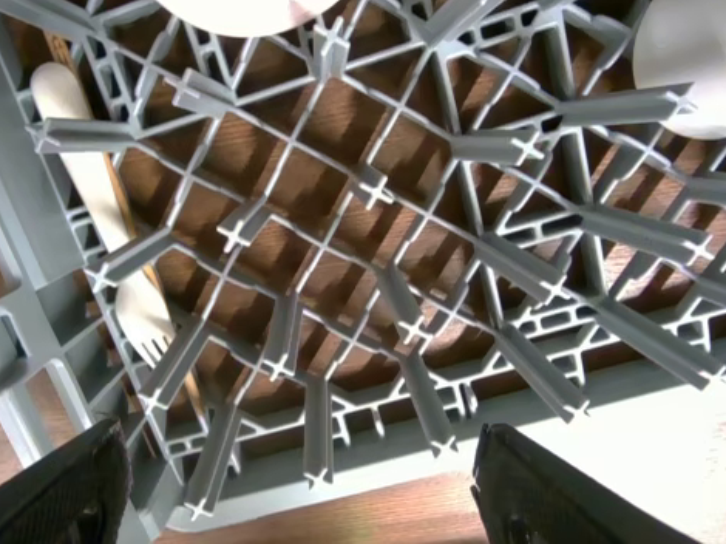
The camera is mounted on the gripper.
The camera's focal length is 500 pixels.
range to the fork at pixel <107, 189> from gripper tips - 7.4 inches
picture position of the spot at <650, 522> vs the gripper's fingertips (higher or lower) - lower
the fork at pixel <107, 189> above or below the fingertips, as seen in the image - above
